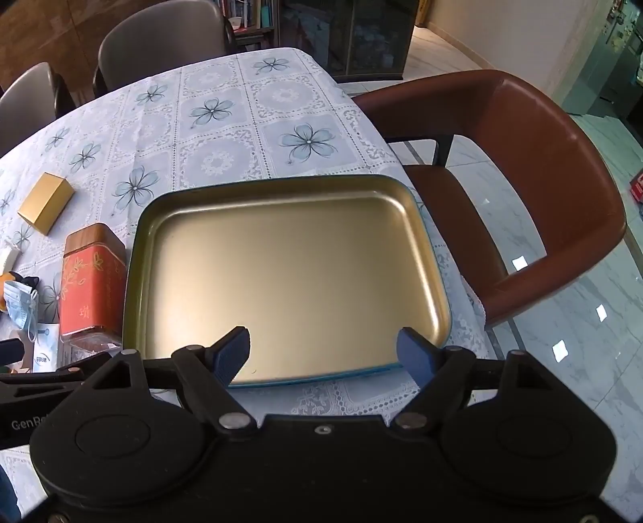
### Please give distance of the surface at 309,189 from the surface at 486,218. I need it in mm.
approximately 1320 millimetres

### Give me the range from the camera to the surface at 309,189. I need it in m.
approximately 0.340 metres

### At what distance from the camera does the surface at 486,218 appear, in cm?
approximately 135.3 centimetres

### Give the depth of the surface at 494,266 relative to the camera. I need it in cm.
approximately 69.7 centimetres

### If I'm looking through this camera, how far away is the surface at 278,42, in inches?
approximately 56.0 inches

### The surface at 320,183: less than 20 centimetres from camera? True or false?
false

